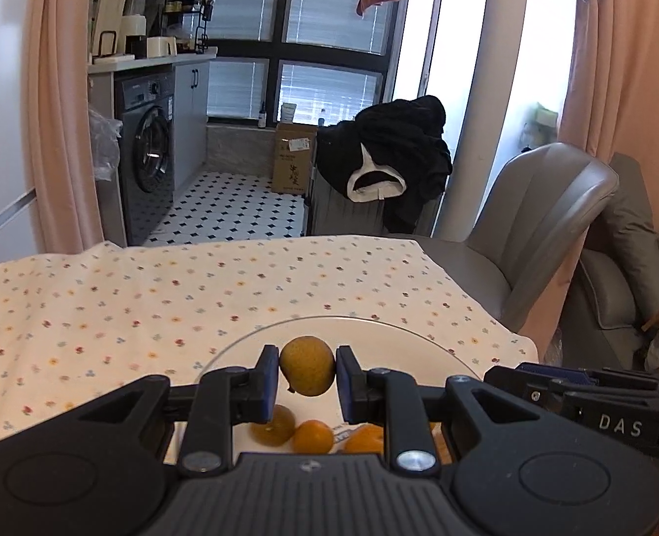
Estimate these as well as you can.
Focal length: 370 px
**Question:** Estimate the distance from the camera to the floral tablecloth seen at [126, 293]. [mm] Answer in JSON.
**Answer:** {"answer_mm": 307}

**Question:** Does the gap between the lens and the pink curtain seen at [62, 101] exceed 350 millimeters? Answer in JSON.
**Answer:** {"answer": true}

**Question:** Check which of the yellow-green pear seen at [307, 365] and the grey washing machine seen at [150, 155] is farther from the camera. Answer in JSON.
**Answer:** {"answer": "grey washing machine"}

